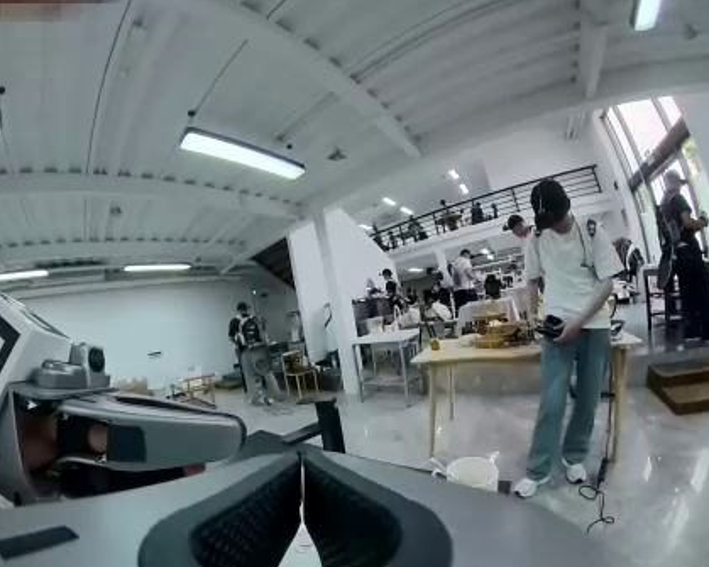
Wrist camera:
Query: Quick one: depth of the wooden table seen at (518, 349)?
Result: Close to 1.48 m.
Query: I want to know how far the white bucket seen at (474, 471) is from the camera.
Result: Roughly 0.35 m from the viewpoint.
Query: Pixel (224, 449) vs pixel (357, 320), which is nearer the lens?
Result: Pixel (224, 449), it seems.
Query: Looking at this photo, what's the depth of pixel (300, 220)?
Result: Roughly 3.85 m from the viewpoint.
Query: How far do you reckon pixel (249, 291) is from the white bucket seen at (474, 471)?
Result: Around 5.42 m.
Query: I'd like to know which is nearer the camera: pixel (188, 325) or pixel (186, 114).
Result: That would be pixel (186, 114).
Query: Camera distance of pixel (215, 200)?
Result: About 2.73 m.
